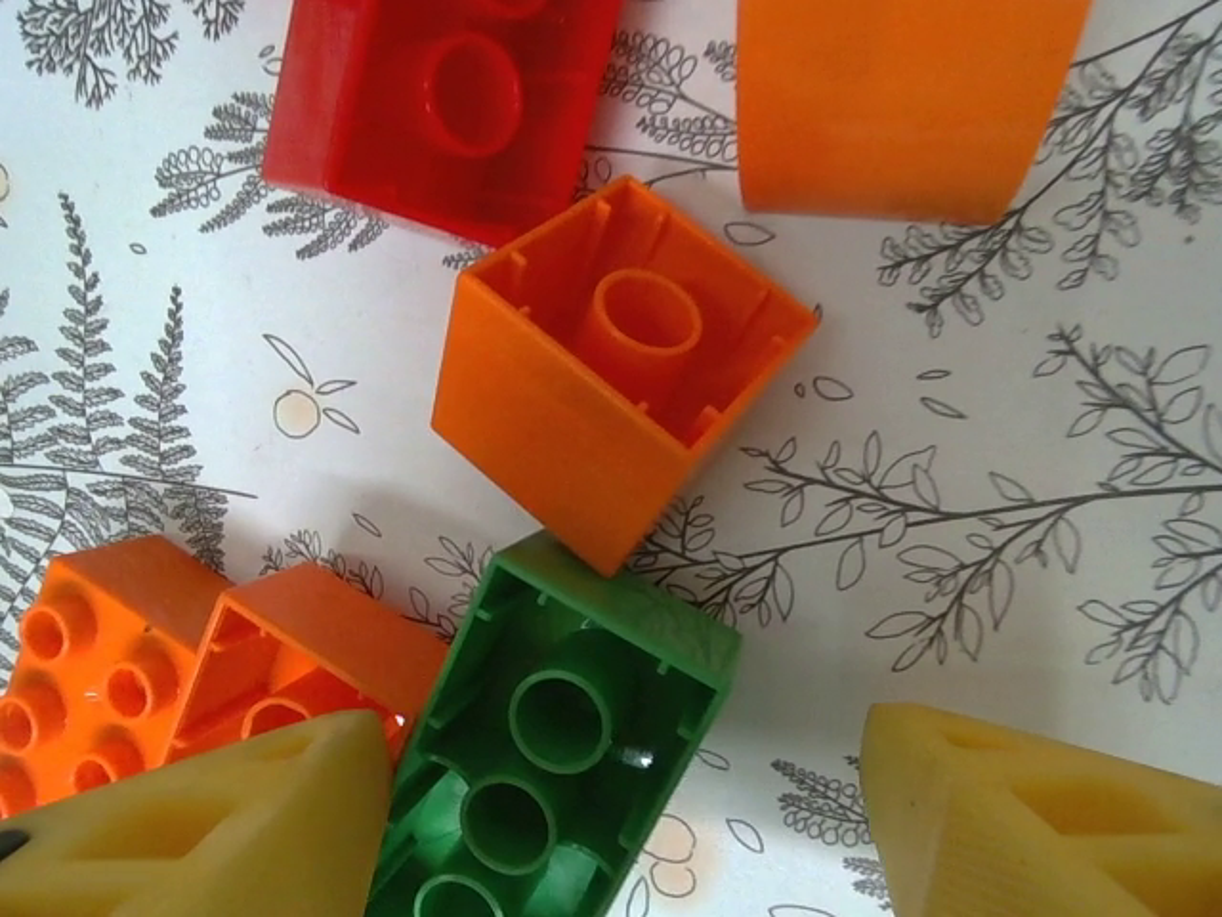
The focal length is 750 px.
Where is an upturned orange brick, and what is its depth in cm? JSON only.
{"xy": [621, 363], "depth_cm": 8.3}
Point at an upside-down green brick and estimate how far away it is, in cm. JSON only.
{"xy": [554, 736], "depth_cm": 9.3}
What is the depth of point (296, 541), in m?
0.12
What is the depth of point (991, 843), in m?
0.06
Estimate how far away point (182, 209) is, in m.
0.12
